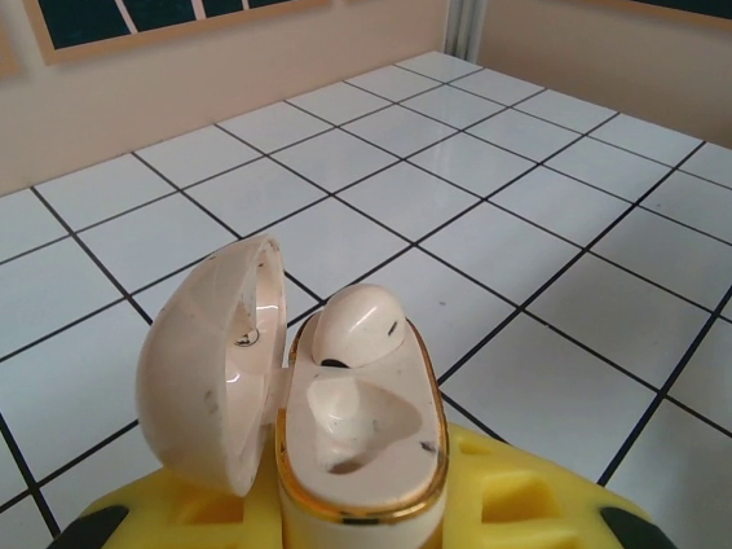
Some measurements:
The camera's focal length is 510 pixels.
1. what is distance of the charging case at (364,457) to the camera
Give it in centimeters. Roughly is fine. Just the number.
7
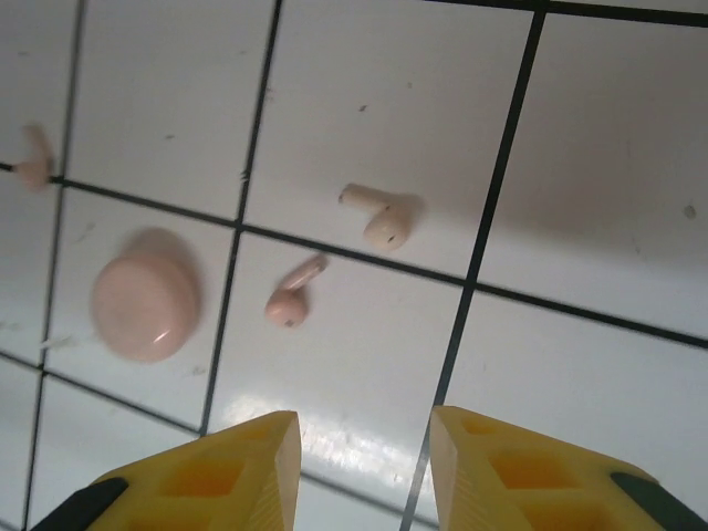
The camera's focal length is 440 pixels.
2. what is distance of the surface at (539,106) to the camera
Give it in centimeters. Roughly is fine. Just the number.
15
